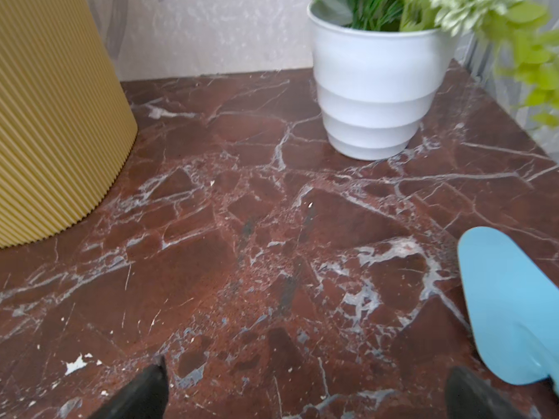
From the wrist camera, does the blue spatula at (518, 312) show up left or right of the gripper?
right
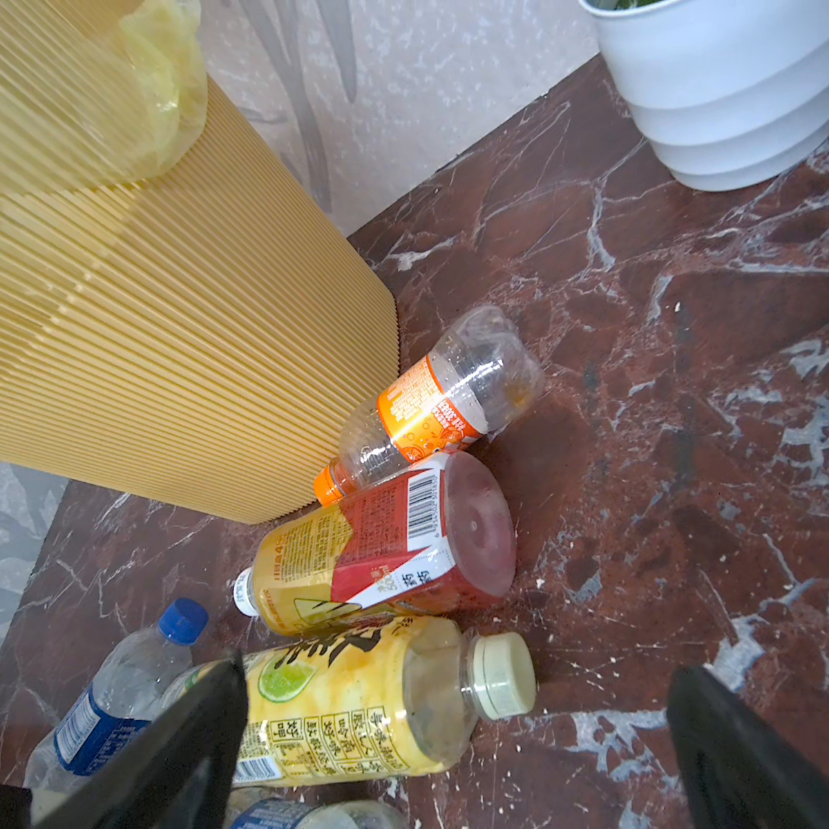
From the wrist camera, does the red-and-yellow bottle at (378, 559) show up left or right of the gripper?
left
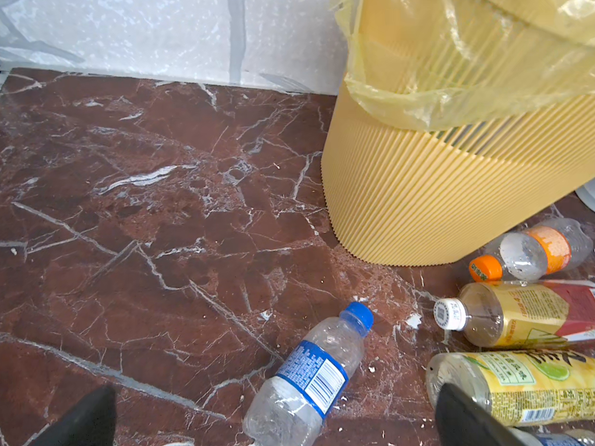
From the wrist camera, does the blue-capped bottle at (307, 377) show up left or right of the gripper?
right
